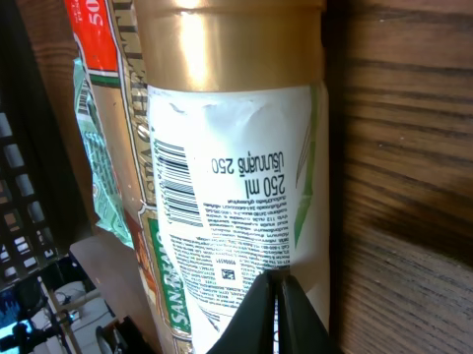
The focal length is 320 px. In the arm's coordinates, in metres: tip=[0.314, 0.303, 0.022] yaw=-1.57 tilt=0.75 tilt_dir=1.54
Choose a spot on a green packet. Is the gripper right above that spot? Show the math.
Green packet: pixel (107, 202)
Going straight down, the gripper lands at: (339, 245)
Offset right in the image ≈ -0.149 m
Offset up in the image ≈ -0.025 m, after correcting for the viewing angle (in raw pixels, the point is above the landing spot)
Image right, in the arm's axes = (cos(yaw), sin(yaw)) = (cos(-1.57), sin(-1.57)) = (0.001, -1.000)
Image up, in the arm's axes = (-sin(yaw), cos(yaw)) = (1.000, 0.001)
Move = offset right * image right + offset up * image up = -0.149 * (0.001, -1.000) + (-0.025) * (1.000, 0.001) = (-0.025, 0.149) m
Goal = tip + move = (0.314, 0.303) + (-0.025, 0.149) = (0.289, 0.452) m
Distance to move = sqrt((-0.025)^2 + 0.149^2) = 0.151 m
Lined up (within 0.02 m)? 0.151 >= 0.02, so no
